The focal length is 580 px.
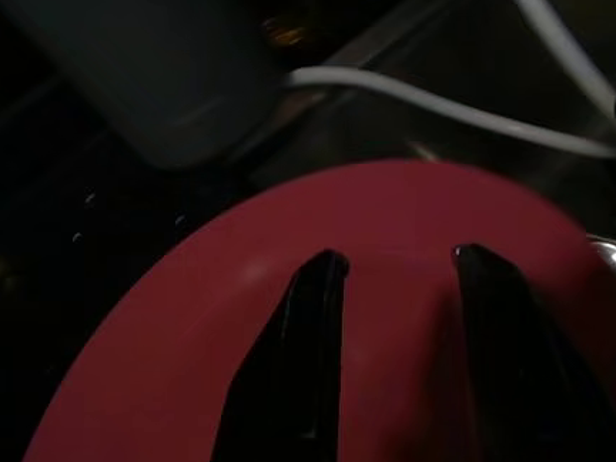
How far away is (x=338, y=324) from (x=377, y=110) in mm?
325

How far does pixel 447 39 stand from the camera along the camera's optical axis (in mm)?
399

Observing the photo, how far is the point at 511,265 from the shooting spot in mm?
95

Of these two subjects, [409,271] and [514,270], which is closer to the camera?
[514,270]

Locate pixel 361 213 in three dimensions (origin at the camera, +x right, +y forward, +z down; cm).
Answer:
(2.3, 24.6, -0.8)

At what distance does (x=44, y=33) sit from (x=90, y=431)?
0.654 ft

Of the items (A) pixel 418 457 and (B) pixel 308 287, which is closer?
(B) pixel 308 287

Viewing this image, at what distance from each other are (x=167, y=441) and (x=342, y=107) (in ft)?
0.780

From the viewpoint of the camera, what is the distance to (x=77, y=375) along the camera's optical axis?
0.252 metres

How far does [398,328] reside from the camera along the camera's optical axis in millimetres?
215

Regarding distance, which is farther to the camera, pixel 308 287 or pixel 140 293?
pixel 140 293

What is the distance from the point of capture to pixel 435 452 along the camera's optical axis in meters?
0.178

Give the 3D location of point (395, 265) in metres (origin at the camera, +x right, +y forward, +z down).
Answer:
(0.035, 0.229, 0.014)

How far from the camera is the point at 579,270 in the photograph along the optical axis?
15.8 centimetres

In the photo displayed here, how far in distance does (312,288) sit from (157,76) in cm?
25.9

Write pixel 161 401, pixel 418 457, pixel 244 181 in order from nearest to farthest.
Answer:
pixel 418 457 → pixel 161 401 → pixel 244 181

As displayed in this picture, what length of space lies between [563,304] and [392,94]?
262mm

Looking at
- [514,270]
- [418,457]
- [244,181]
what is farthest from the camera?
[244,181]

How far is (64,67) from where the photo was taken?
1.074 feet

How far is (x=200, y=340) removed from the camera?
25.7cm

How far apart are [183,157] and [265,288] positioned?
138 millimetres

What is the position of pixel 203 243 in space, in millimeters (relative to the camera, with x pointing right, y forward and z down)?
(-48, 274, 5)

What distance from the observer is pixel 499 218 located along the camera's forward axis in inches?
7.56
